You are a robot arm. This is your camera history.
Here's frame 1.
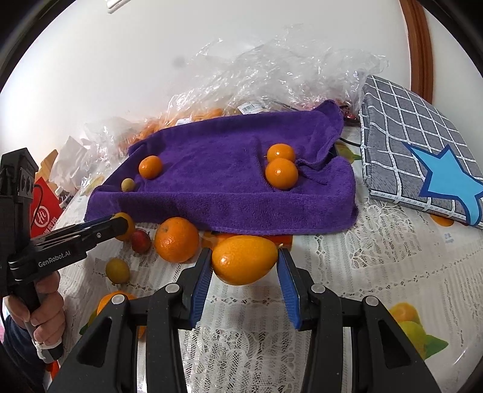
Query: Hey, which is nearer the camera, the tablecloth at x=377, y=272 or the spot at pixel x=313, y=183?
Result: the tablecloth at x=377, y=272
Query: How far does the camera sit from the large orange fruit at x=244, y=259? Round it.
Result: 10cm
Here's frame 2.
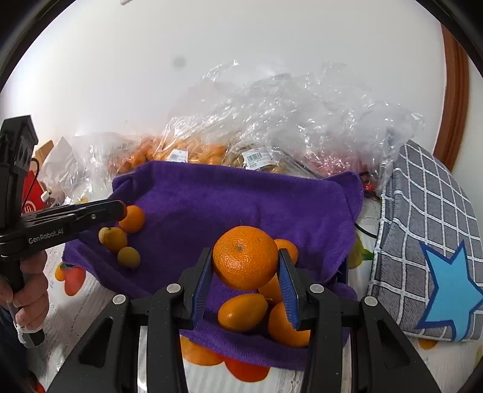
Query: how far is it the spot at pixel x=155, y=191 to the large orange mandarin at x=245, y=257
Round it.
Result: 26cm
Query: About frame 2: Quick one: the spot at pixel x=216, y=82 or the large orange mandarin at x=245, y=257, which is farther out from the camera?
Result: the spot at pixel x=216, y=82
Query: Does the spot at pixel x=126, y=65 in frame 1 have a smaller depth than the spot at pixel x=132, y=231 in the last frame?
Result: no
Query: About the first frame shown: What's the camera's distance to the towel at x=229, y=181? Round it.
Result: 22cm
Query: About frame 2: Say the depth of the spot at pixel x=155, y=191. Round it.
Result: 30cm
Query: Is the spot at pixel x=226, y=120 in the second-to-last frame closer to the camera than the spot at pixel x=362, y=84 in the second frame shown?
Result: no
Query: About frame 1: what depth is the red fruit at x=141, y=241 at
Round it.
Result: 16cm
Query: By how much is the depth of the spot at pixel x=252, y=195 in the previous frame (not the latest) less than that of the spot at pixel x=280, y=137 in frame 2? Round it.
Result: 14cm
